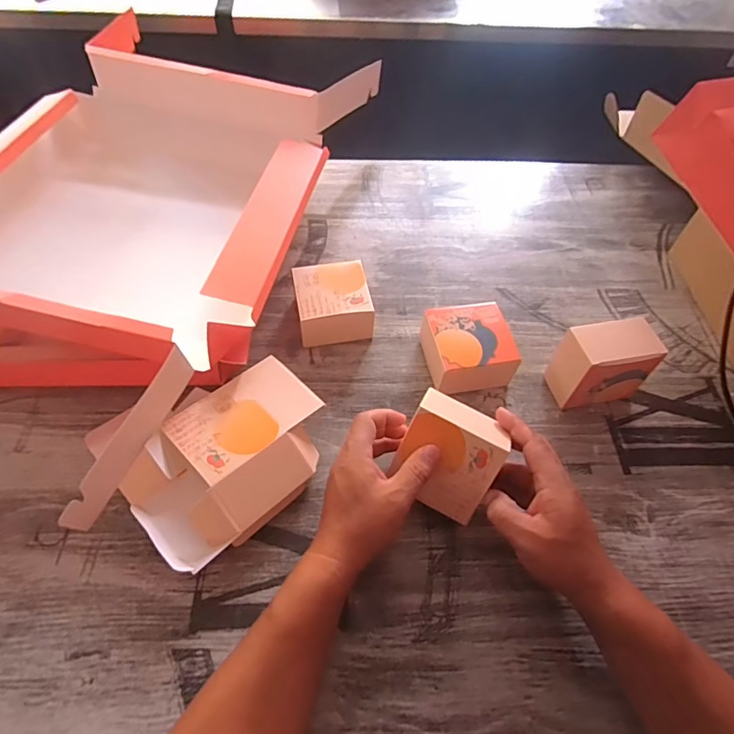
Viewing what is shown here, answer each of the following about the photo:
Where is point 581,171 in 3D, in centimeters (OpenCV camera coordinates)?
(36.2, -32.8, 81.7)

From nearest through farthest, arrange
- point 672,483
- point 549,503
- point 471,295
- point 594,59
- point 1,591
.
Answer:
point 549,503, point 1,591, point 672,483, point 471,295, point 594,59

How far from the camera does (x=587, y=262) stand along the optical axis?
2.256ft

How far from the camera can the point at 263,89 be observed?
667 millimetres

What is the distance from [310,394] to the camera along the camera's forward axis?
500 mm

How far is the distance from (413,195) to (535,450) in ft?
1.62

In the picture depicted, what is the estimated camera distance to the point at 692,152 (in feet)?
1.75

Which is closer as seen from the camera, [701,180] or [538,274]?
[701,180]

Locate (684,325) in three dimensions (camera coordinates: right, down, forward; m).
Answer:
(0.411, -0.054, 0.629)

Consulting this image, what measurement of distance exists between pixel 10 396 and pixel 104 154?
1.218ft

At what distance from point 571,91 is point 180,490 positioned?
1275 mm

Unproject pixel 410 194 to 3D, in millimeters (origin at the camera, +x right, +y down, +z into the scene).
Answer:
(68, -271, 763)

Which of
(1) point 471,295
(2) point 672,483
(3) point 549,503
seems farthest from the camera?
(1) point 471,295

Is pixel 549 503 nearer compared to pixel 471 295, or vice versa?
pixel 549 503

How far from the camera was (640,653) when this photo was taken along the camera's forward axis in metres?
0.35

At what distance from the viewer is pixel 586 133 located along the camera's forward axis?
4.041 ft

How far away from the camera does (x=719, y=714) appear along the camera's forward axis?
0.33m

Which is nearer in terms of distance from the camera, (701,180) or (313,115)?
(701,180)

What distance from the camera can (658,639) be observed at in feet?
1.15

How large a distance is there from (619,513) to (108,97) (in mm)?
861

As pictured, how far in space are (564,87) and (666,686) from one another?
1.27m

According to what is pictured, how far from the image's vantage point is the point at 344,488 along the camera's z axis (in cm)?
39.5

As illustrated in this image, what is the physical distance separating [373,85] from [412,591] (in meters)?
0.75
